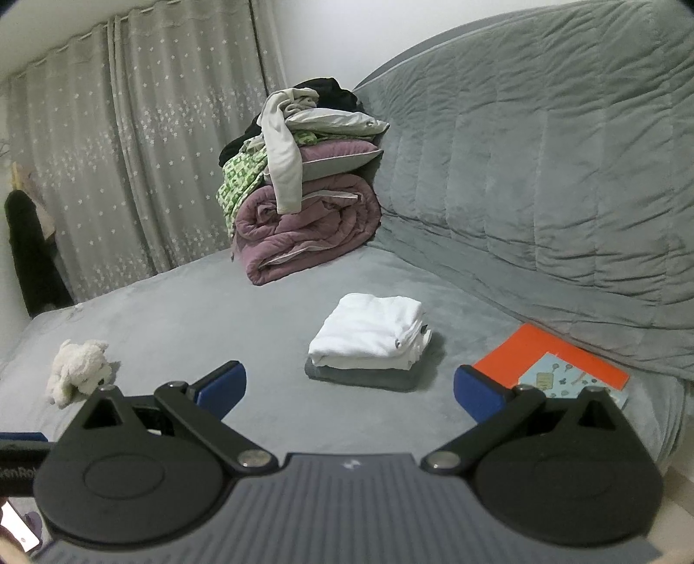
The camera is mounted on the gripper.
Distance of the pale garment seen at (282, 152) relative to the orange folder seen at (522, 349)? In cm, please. 85.9
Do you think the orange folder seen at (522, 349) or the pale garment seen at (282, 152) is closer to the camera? orange folder
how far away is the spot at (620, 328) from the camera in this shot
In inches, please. 14.9
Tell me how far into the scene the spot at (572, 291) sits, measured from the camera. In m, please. 0.478
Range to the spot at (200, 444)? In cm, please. 6.1
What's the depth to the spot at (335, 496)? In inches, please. 1.8
